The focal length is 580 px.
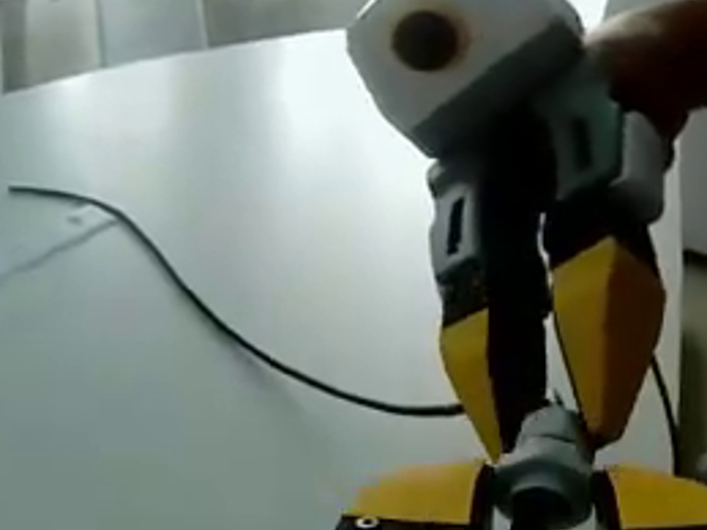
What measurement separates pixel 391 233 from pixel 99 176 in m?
0.388

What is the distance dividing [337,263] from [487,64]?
1.276 ft

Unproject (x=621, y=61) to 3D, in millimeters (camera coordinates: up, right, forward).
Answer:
(88, 111, 217)

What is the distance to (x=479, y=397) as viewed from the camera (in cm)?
15.2

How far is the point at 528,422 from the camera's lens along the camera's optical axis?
130 millimetres

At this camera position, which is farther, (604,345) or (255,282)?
(255,282)

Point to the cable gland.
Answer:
(539, 473)

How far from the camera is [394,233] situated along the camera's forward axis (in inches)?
24.72

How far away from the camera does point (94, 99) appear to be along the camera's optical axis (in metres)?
0.975

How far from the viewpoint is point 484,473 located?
0.111m

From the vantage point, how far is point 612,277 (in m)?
0.132

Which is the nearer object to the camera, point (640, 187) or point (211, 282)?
point (640, 187)

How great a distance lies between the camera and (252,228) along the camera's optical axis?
61.6cm

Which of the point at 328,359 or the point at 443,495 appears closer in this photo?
the point at 443,495

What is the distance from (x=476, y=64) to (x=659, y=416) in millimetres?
331

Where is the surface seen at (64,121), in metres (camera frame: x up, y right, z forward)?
(0.211, -0.498, 0.860)

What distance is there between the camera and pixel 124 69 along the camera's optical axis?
3.889ft

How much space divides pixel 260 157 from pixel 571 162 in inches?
26.30
